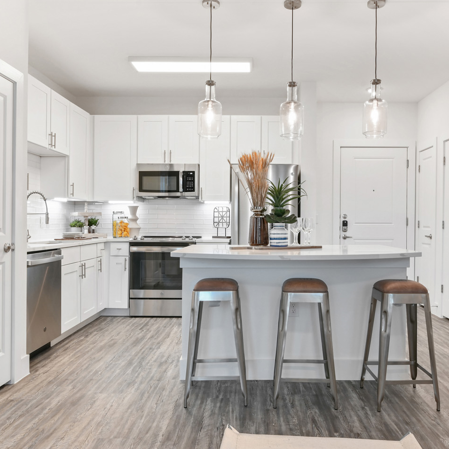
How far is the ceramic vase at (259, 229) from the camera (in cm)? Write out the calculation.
Opposite edges: (257, 209), (258, 245)
Physical size ≈ 26.1 cm
Size in the image = √((258 - 257)² + (245 - 209)²) = 36 px
Focal length ≈ 470 px
Distance from the camera = focal length · physical size / size in the image = 470 · 26.1 / 36 = 340.8 cm
